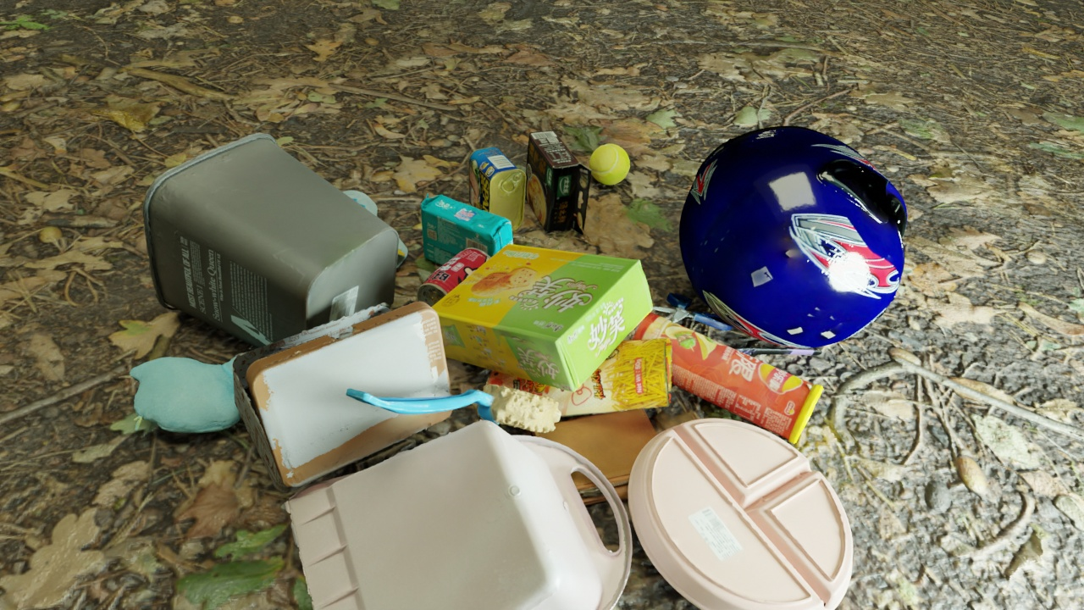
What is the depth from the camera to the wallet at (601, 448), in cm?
81.4
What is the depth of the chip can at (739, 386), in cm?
89.4
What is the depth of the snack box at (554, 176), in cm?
114.7
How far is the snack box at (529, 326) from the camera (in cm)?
88.4
